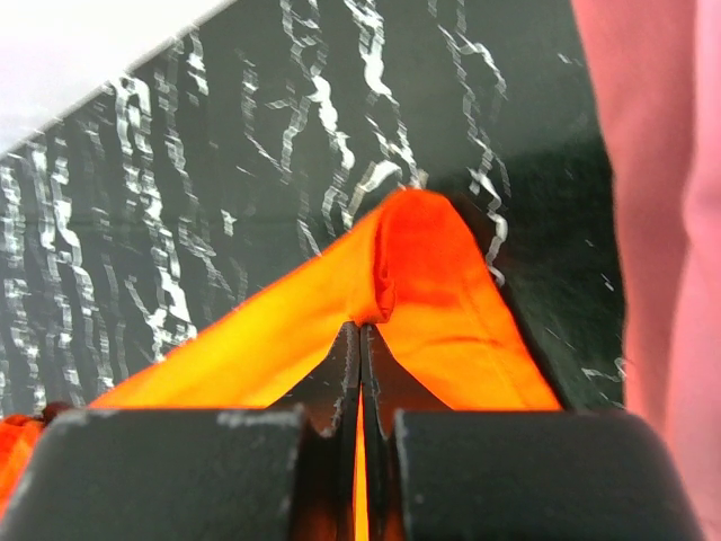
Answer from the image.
How far back from the lens is the point at (161, 147)?
(a) 15 cm (b) 32 cm
Answer:
b
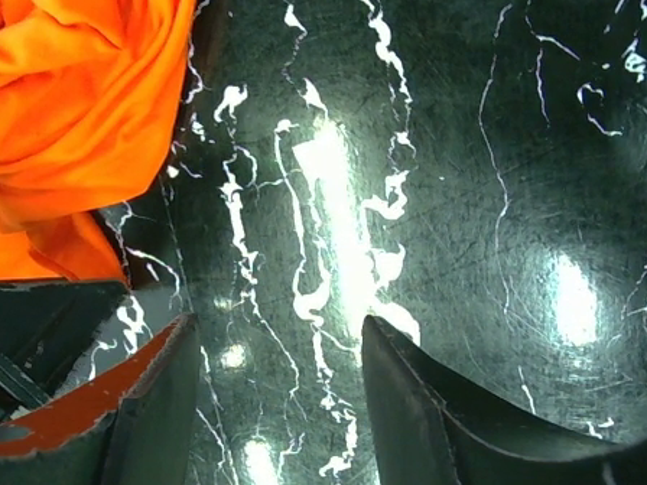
How far back from the lens is the point at (120, 237)?
(a) 59 cm (b) 33 cm
Answer:
b
